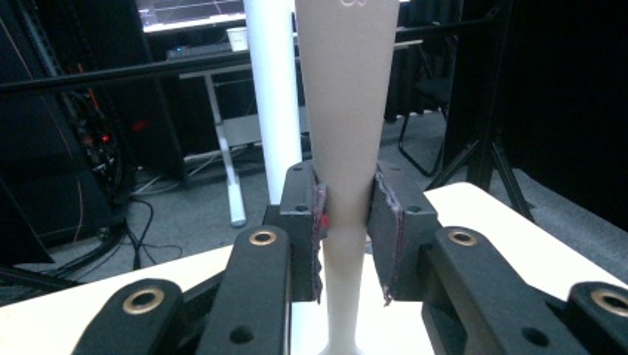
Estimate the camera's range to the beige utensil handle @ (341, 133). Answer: around 80 mm
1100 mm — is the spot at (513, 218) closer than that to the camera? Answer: yes
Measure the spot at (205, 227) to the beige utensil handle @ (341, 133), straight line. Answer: around 1499 mm
